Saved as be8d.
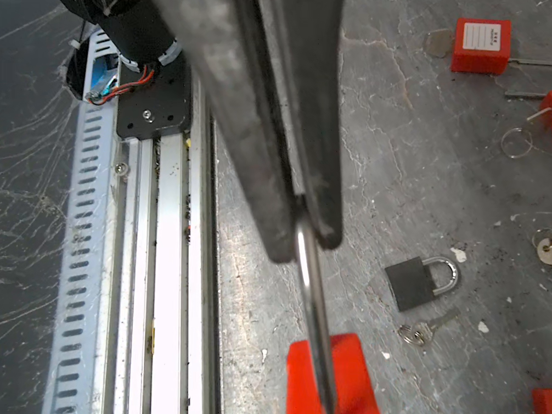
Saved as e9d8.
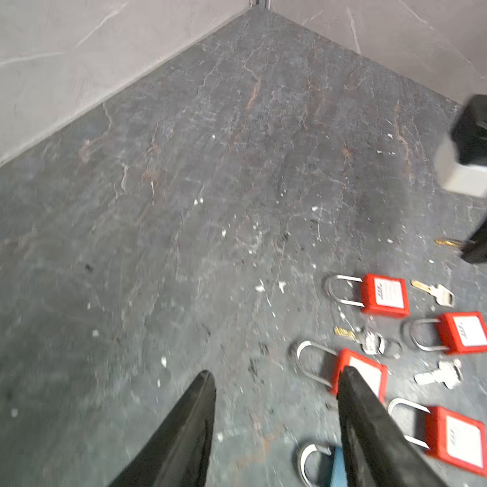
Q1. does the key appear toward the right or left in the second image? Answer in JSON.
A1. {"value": "right"}

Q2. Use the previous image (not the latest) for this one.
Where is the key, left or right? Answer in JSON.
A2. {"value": "right"}

